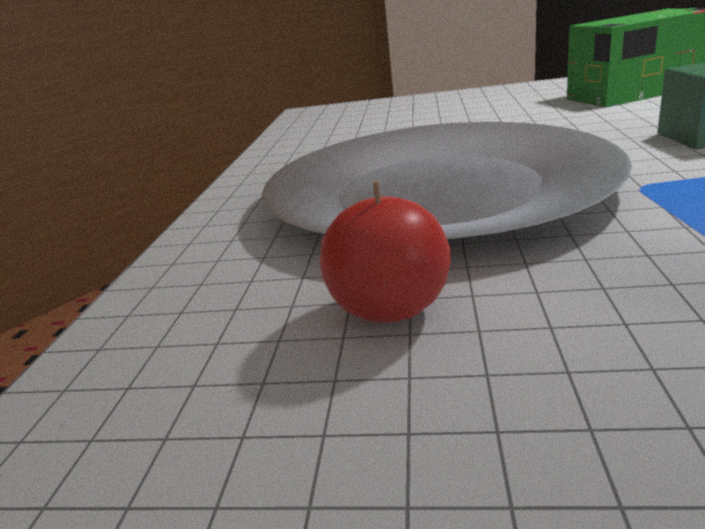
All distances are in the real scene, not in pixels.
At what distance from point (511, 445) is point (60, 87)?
218.4 cm

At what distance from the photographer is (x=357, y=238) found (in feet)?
0.766

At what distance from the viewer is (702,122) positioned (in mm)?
413

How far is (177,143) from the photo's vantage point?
2326mm

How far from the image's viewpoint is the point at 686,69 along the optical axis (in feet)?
1.421

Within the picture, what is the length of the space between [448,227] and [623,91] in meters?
0.364

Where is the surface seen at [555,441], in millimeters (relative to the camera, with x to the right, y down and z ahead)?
(69, 60, 184)

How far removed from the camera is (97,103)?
2.049m

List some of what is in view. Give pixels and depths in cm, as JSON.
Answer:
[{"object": "box", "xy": [632, 55], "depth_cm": 55.7}]

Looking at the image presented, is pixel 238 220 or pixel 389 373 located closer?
pixel 389 373

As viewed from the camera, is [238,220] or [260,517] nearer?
[260,517]

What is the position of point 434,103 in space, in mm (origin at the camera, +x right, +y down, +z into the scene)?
(105, -208, 705)

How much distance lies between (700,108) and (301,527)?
1.374ft

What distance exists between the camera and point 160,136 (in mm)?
2263

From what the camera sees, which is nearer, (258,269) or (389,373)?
(389,373)

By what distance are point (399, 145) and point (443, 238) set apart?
0.273m

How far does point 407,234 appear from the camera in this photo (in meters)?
0.232

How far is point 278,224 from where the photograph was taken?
0.395 m
